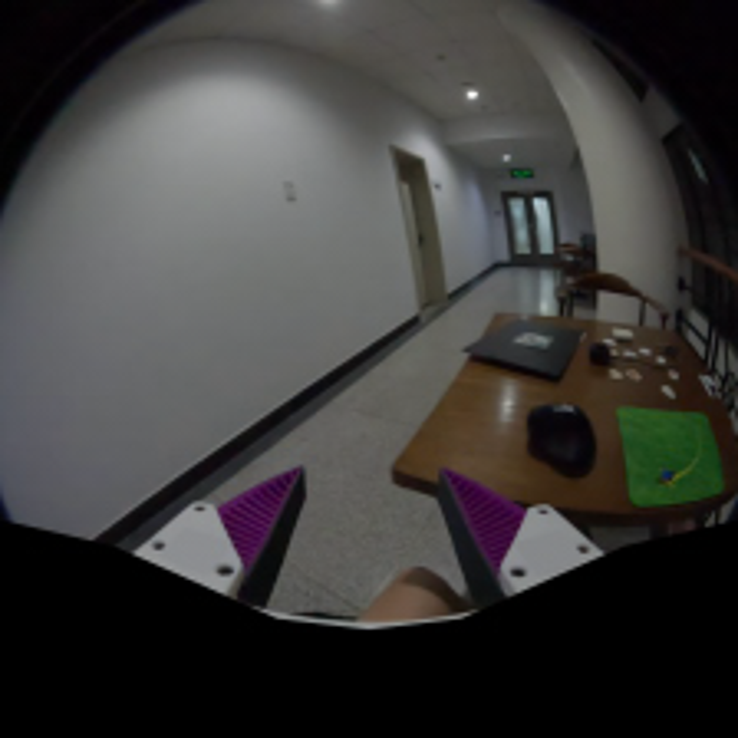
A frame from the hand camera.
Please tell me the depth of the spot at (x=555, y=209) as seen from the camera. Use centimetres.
It's 460.8 cm away.

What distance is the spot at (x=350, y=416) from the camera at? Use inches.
Approximately 71.0 in.

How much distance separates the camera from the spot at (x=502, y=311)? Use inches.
It's 124.4 in away.

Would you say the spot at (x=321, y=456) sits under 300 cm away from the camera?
yep

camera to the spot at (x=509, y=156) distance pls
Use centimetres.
It's 398.8 cm away.

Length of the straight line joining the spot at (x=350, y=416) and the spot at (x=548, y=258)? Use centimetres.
The distance is about 607.9 cm.

